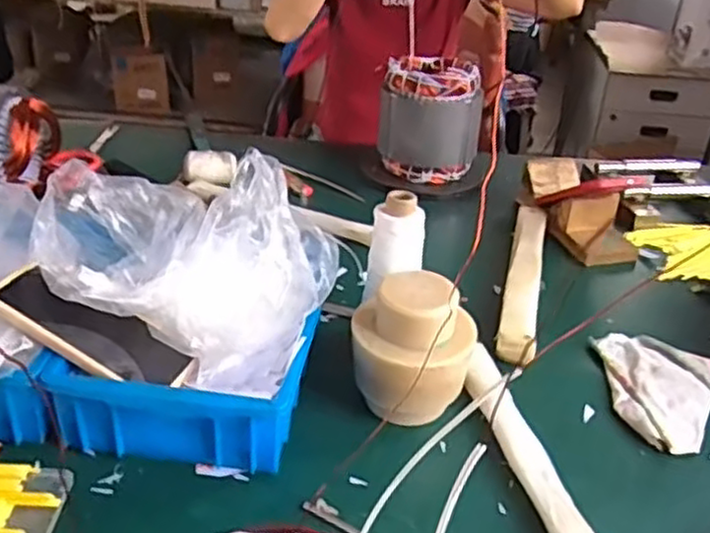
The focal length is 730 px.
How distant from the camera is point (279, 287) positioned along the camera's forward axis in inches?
22.98

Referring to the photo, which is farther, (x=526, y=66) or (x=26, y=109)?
(x=526, y=66)

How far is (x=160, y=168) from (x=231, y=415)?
0.753 m

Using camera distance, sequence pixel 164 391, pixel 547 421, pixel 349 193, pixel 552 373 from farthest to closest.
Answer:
1. pixel 349 193
2. pixel 552 373
3. pixel 547 421
4. pixel 164 391

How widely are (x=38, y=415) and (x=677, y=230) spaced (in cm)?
87.7

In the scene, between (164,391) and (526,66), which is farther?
(526,66)

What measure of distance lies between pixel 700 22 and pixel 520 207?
1.899m

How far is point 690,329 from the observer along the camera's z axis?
0.848 meters

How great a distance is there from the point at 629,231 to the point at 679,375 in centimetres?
34.0

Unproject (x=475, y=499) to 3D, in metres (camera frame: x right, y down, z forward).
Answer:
(0.101, 0.196, 0.607)

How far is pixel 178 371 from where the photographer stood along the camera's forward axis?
0.636 m

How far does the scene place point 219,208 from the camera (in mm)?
690

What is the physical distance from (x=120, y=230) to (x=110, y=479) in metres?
0.236

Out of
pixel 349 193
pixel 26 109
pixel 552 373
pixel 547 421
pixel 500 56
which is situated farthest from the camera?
pixel 500 56

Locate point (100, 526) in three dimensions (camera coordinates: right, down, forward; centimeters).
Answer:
(-19.6, 20.1, 56.8)

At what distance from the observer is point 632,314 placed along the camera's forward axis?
864 mm

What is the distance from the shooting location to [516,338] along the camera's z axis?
2.488 ft

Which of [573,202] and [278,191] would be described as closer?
[278,191]

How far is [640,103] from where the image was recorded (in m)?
2.606

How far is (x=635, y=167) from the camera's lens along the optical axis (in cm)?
119.4

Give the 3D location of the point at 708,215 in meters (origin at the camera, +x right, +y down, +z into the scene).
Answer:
(0.542, -0.079, 1.095)

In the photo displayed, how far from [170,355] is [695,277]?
682mm

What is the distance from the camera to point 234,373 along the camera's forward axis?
0.626 meters
